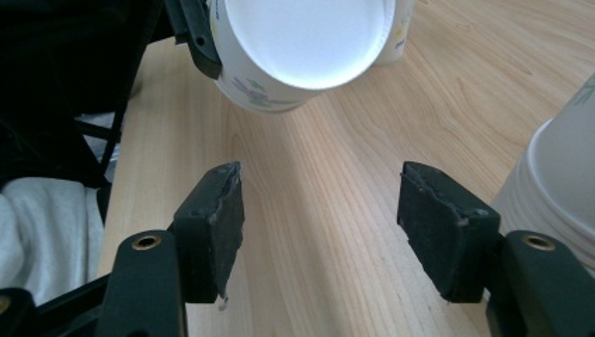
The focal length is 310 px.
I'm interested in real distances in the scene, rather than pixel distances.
The Euclidean distance from the spot at pixel column 590, row 160 to the spot at pixel column 79, row 282 measures 32.5 cm.
As the crow flies, the spot at pixel column 247, row 270 to the spot at pixel column 281, row 257 is 2.5 cm.
The spot at pixel column 246, row 62 and the spot at pixel column 310, row 131 are 19.4 cm apart.
The spot at pixel column 247, row 270 lies at roughly 21.4 cm from the camera.
The spot at pixel column 310, row 131 lies at roughly 28.9 cm from the camera.
